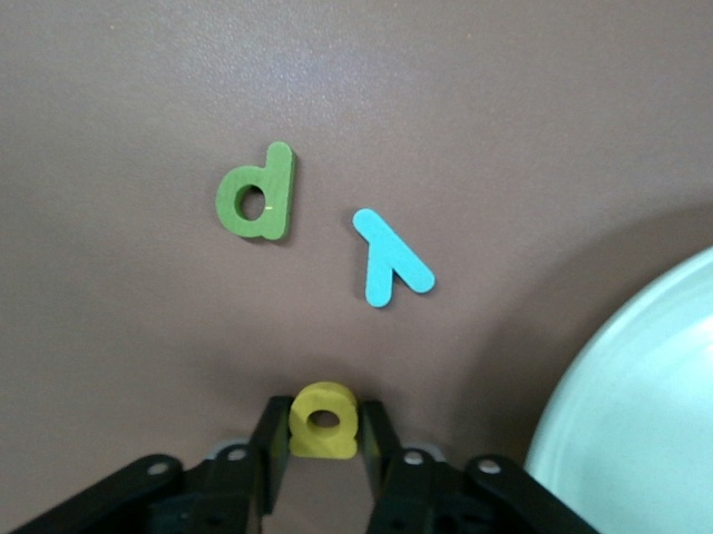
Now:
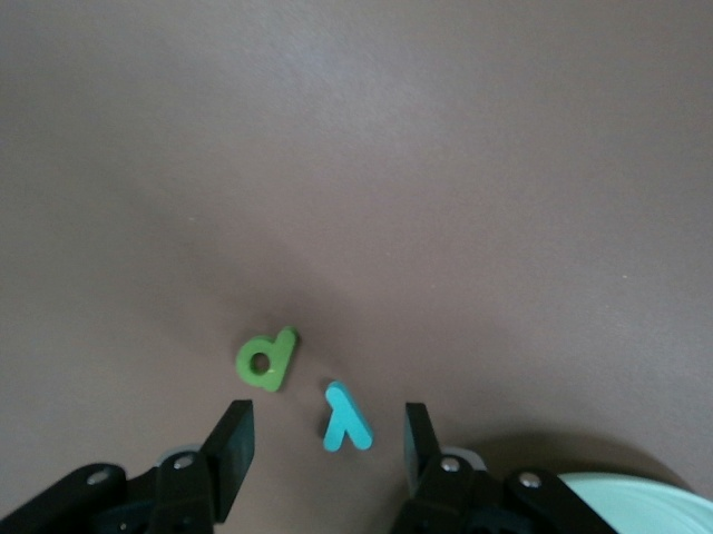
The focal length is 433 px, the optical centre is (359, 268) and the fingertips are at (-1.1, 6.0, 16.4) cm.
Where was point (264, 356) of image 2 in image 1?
[254, 189]
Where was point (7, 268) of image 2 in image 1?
out of view
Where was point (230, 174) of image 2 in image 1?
out of view
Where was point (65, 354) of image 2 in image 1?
out of view
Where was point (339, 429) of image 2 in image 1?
[384, 268]
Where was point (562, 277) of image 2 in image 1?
out of view
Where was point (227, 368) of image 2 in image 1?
[208, 221]
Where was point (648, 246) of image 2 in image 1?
out of view
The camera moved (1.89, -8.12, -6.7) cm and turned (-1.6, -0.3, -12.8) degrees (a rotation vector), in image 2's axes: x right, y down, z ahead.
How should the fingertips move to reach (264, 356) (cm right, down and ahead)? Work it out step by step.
In image 1: (254, 189)
Lens distortion: small
With the camera's turn undone = (254, 189) rotated by (1.6, 0.3, 12.8) degrees = (277, 155)
Shift in y = 155 - 356 = -201 px
Pixels from centre = 155 - 268 = -113 px
Depth = (focal length * move down - pixels from centre * move ahead) / shift = (433 * (-8.12) - (-113) * (-6.7)) / (-201) = (-3515.96 - 757.1) / (-201) = -4273.06 / (-201) = 21.3 cm
Right of the camera = (x - centre x) * depth / focal length = (264 - 359) * 21.3 / 433 = -4.7 cm
Down from the camera = (y - centre y) * depth / focal length = (356 - 268) * 21.3 / 433 = 4.3 cm
Offset = (right, down, depth) - fingertips = (-4.7, 4.3, 21.3) - (-1.1, 6.0, 16.4) = (-3.6, -1.7, 4.9) cm
Is that point where the fingertips would close? no
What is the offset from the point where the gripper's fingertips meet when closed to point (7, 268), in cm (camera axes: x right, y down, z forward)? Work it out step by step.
In image 1: out of view, so can't triangulate
Depth: about 22.0 cm
Right of the camera: about -18.1 cm
Down from the camera: about 0.0 cm
Offset = (right, down, depth) - fingertips = (-18.1, 0.0, 22.0) - (-1.1, 6.0, 16.4) = (-17.0, -6.0, 5.6) cm
Is that point where the fingertips would close? no
